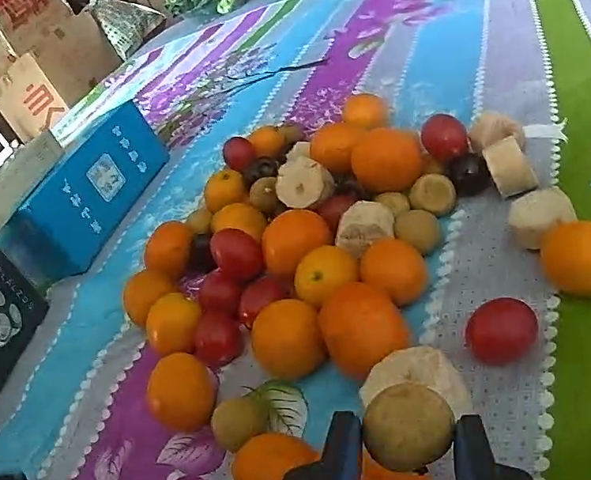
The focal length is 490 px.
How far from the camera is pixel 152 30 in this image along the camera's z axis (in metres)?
2.047

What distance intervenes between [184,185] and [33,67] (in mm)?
1533

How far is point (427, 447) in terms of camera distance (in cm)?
10.5

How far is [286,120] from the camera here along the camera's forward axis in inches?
18.16

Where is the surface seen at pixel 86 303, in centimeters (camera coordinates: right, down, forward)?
(-17.7, 4.6, 37.7)

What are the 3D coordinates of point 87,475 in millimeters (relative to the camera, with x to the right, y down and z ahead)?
(-130, 130, 244)

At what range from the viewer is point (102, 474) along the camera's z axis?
241mm

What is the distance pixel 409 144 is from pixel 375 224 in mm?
57

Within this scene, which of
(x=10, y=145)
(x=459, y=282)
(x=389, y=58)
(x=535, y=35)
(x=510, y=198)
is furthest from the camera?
(x=10, y=145)

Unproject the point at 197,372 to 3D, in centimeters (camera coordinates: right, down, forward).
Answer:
(-5.2, 6.5, 23.8)

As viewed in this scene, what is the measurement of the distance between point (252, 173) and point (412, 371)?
22.0cm

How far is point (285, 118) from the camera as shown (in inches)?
18.39

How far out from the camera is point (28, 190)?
15.62 inches

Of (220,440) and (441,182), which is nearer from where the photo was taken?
(220,440)

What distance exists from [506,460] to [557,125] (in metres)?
0.226

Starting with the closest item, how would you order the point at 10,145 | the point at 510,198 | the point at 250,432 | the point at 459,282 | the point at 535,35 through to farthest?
the point at 250,432, the point at 459,282, the point at 510,198, the point at 535,35, the point at 10,145

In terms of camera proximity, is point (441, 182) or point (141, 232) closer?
point (441, 182)

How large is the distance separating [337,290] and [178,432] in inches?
4.56

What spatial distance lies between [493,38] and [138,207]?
38.0 centimetres

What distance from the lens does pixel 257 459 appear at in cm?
17.4

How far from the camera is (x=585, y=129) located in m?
0.264

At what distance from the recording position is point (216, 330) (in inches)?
10.27

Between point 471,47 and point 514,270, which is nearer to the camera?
point 514,270
